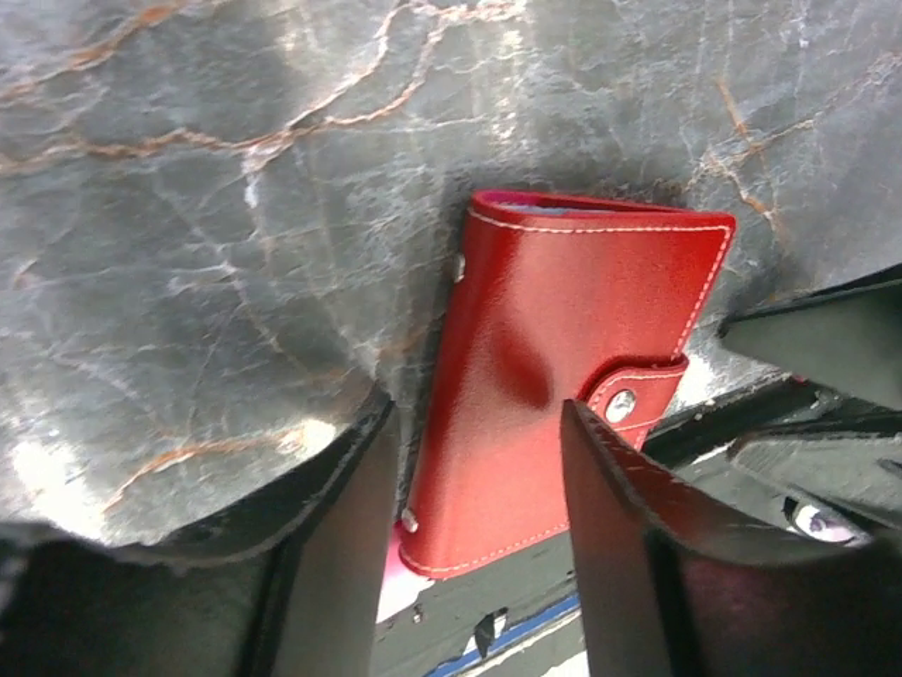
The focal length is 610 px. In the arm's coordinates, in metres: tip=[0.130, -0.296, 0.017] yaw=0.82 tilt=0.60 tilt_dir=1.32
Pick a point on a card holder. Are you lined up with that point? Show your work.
Card holder: at (554, 351)
Going straight down, the gripper lands at: (478, 416)
Gap right in the picture ≈ 0.018 m
Gap up in the picture ≈ 0.016 m
Picture right, in the arm's axes = (cos(yaw), sin(yaw)) = (cos(0.82), sin(0.82)) = (0.682, 0.731)
Picture up, in the arm's axes = (-sin(yaw), cos(yaw)) = (-0.731, 0.682)
Move = gap right * picture right + gap up * picture up = 0.018 * (0.682, 0.731) + 0.016 * (-0.731, 0.682) = (0.001, 0.024) m
Target = tip + move = (0.130, -0.296) + (0.001, 0.024) = (0.131, -0.272) m
Distance to move = sqrt(0.001^2 + 0.024^2) = 0.024 m
Lined up (within 0.02 m)? 0.024 >= 0.02, so no
